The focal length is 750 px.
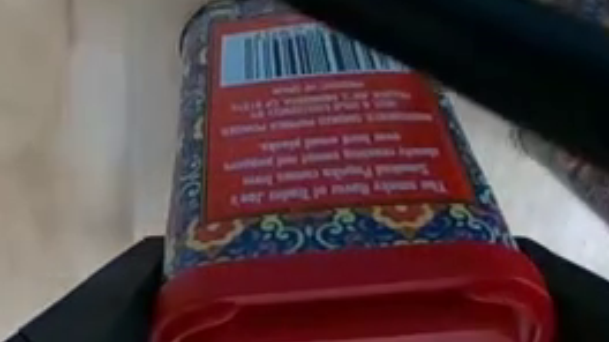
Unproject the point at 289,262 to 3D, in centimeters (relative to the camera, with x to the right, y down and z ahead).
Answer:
(-0.2, 1.0, 8.2)

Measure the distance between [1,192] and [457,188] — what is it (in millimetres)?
158

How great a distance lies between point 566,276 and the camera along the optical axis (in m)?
0.093

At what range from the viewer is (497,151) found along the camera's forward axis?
0.197 metres

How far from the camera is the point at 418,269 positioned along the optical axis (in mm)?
81

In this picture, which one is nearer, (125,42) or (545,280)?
(545,280)

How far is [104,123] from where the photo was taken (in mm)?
207

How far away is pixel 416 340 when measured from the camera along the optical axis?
0.269 ft

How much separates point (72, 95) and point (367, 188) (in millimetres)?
133

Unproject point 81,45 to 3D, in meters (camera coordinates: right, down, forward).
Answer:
(-0.060, -0.034, 0.196)

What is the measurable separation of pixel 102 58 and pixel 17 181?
4.4 cm

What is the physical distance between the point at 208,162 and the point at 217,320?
0.084 feet

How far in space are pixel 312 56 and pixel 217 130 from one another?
23 mm

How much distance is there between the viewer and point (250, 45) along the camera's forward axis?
12.2cm

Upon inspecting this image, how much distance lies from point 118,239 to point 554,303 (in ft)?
0.531

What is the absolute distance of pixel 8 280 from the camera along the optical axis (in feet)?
0.728

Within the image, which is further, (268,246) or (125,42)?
(125,42)

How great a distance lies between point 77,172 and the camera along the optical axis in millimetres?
212

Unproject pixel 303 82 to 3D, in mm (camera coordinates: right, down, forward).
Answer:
(0, -13, 112)

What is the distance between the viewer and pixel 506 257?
0.274ft
